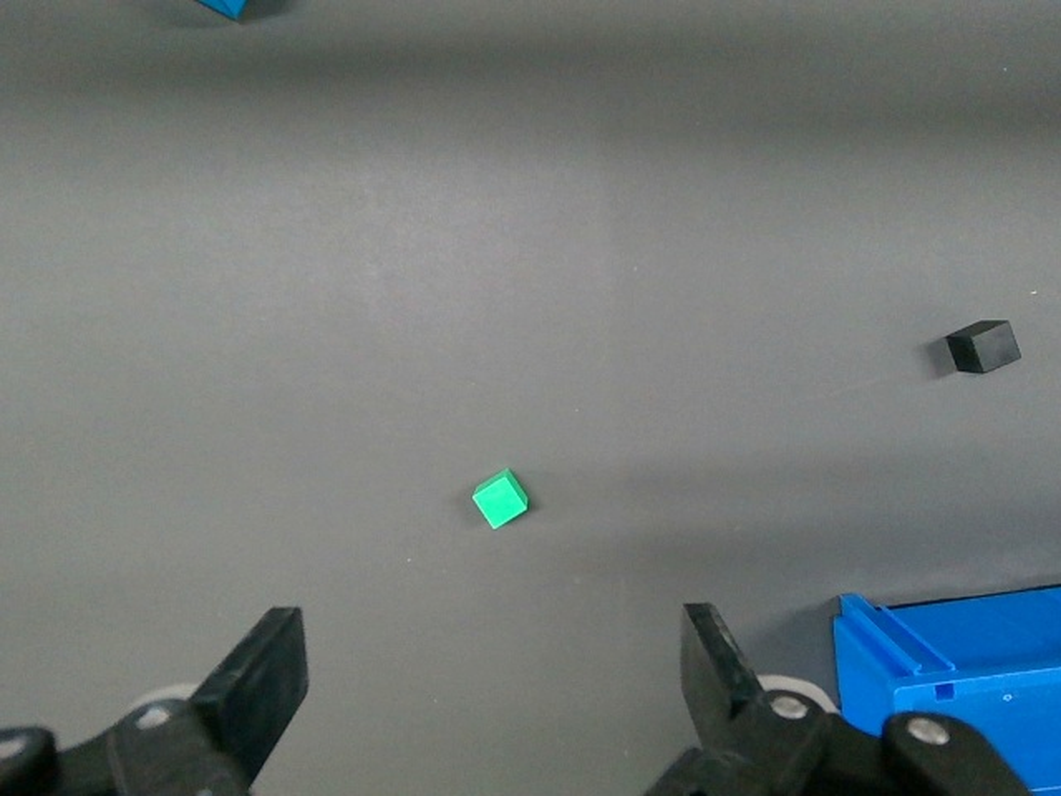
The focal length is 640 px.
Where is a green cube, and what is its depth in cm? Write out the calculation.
Location: (501, 498)
Edge pixels: (487, 478), (515, 520)
Apparent span = sqrt((515 - 487)^2 + (520 - 478)^2) = 50 px
Physical span ≈ 4.4 cm
Distance = focal length * physical span / apparent span = 640 * 4.4 / 50 = 56.3 cm
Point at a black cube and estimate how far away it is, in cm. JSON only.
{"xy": [980, 347], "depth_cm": 54.7}
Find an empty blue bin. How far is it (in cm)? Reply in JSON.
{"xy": [952, 665], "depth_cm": 49.8}
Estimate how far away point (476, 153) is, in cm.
56.4
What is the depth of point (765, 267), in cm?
57.1
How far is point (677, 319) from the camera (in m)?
0.578
